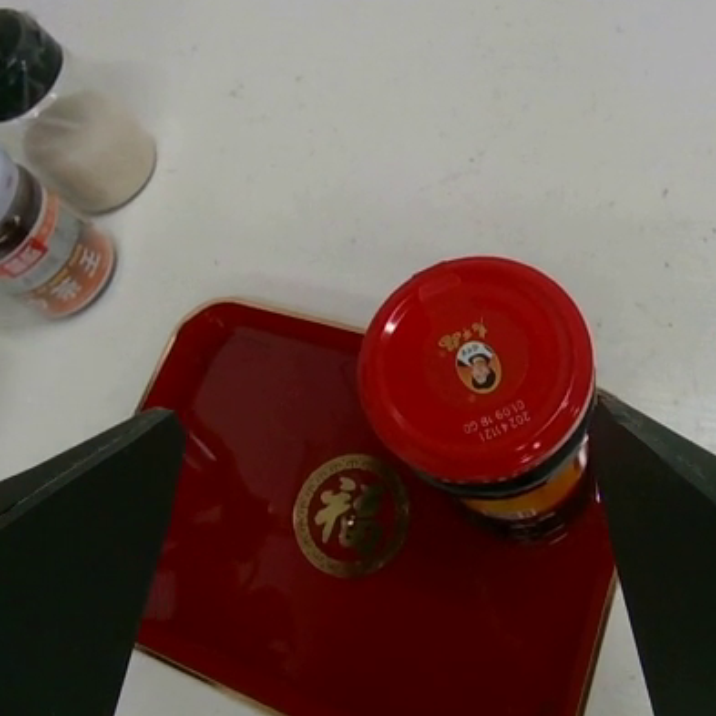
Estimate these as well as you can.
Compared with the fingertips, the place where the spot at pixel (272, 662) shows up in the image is lower.
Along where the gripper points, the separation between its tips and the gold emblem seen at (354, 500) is 72 mm.
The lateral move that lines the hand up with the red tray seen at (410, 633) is 6 mm right.
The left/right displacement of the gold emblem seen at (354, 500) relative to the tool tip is 19 mm left.
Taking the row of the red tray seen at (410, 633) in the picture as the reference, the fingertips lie above it.
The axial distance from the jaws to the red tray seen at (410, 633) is 15 mm.
